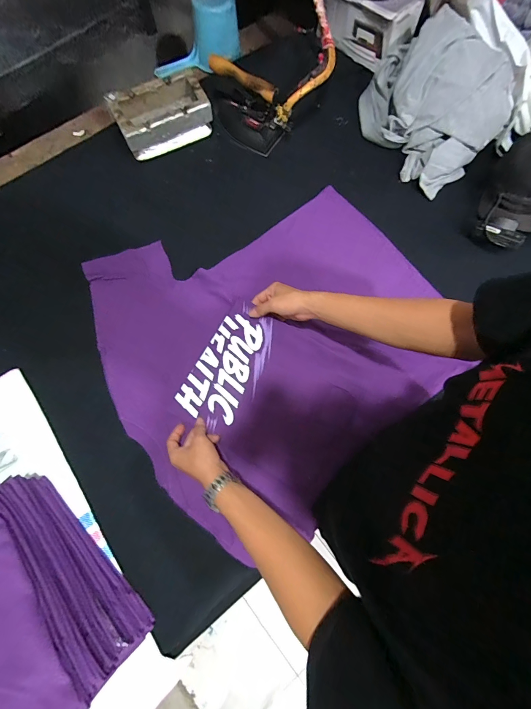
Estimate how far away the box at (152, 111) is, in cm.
74.4
